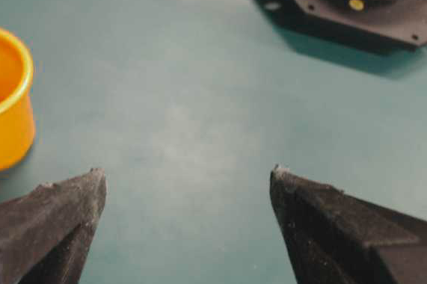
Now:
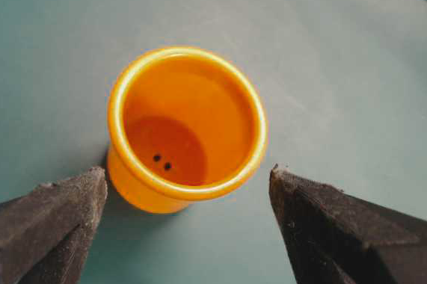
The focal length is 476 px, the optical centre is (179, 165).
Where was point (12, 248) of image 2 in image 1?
on the gripper
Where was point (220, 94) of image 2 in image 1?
[4, 52]
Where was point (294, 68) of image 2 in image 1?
[105, 41]
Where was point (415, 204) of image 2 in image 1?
[229, 111]
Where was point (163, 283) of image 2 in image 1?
hidden
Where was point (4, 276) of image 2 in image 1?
on the gripper
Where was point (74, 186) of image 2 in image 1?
on the gripper
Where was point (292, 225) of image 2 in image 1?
on the gripper
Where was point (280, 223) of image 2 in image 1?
on the gripper
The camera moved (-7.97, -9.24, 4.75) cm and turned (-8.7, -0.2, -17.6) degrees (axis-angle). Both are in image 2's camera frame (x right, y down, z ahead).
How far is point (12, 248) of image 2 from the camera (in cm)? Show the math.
Match in image 1: it moves with the camera, so can't triangulate
Estimated depth ~ 9.6 cm
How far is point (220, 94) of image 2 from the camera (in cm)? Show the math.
Match in image 1: (4, 52)
Lens distortion: small
Without the rotation = (4, 52) rotated by (8.7, 0.2, 17.6) degrees = (52, -78)
Parallax in y = -78 - 94 = -172 px
Pixels from centre = -78 - 165 = -243 px
Depth = (focal length * move down - pixels from centre * move ahead) / parallax = (476 * (-9.24) - (-243) * 4.75) / (-172) = (-4398.24 - (-1154.25)) / (-172) = -3243.99 / (-172) = 18.9 cm
